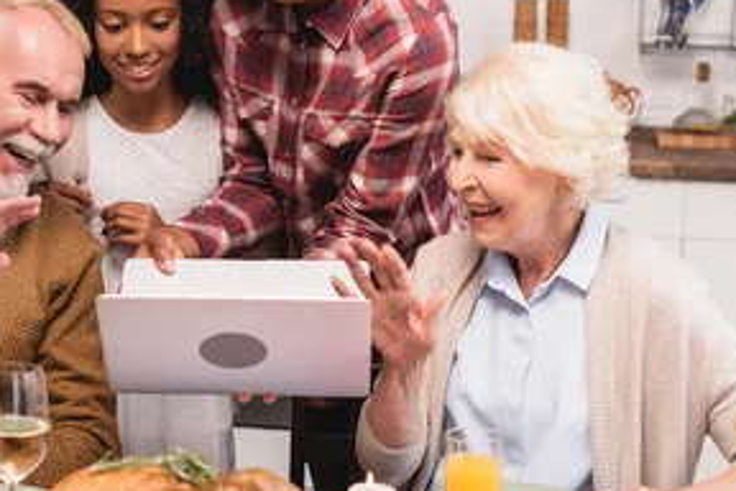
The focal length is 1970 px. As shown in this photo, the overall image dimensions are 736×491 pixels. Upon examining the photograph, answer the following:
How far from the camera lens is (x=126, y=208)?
2759 millimetres

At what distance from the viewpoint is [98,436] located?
2547 mm

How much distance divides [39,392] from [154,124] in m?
0.96

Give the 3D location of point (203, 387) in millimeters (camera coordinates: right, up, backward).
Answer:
(-196, -169, -2352)

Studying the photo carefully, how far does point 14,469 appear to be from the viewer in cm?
195

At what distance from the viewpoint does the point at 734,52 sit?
193 inches

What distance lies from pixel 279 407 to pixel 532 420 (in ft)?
3.16

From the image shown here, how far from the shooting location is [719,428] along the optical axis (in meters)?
2.50

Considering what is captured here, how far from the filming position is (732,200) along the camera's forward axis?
4.38 m

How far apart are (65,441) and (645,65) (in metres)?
2.77

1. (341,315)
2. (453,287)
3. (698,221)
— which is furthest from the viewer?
(698,221)

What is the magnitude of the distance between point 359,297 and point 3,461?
0.45 meters

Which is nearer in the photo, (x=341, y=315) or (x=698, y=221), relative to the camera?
(x=341, y=315)

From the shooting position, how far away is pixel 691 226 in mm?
4401

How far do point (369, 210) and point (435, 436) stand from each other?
37 centimetres

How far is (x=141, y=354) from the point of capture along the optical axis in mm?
2277

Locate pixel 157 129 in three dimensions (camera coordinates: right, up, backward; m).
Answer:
(-0.31, 0.17, -2.86)

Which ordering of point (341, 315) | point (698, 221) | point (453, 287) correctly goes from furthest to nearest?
1. point (698, 221)
2. point (453, 287)
3. point (341, 315)

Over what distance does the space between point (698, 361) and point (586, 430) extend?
0.16 meters

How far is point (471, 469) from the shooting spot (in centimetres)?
210

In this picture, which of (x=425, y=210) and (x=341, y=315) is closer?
(x=341, y=315)

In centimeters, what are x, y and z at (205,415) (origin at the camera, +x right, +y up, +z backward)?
(-23, -24, -277)

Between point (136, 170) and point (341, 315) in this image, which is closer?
point (341, 315)
